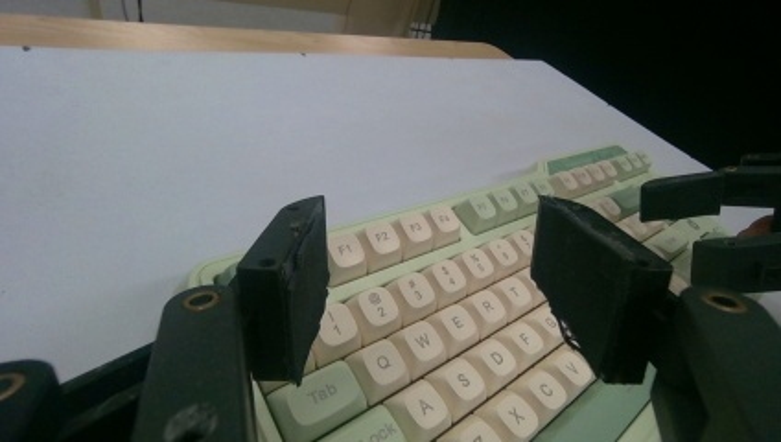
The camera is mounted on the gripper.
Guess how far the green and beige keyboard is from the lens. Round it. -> 15 cm
